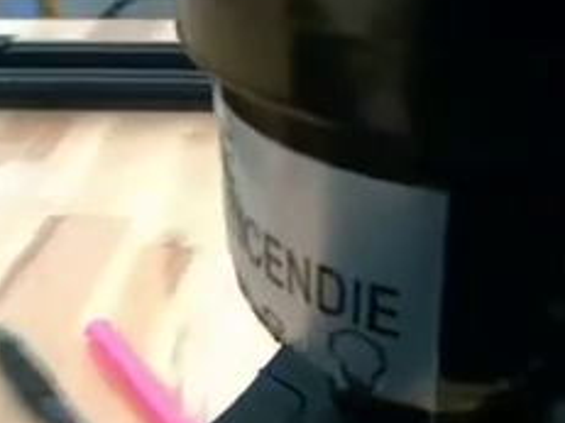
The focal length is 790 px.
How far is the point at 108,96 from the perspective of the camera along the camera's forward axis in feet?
1.45

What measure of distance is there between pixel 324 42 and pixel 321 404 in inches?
1.21

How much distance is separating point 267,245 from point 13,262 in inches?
10.88

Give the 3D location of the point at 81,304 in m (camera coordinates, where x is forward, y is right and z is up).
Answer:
(0.301, -0.074, -0.034)

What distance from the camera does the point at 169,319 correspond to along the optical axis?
0.29 metres

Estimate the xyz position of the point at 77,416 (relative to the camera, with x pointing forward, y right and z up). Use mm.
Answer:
(254, -63, -64)

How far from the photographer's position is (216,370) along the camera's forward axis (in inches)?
10.58

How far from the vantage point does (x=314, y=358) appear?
70mm

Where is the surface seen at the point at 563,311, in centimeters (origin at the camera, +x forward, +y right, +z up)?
(6.1, 2.2, -0.8)

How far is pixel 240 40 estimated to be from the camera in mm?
60

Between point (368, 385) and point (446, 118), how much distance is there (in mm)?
25

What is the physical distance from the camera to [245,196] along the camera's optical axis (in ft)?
0.23

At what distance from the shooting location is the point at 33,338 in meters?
0.29

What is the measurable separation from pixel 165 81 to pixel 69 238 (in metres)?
0.13

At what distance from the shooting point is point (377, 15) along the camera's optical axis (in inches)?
2.09

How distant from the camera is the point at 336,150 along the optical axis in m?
0.06
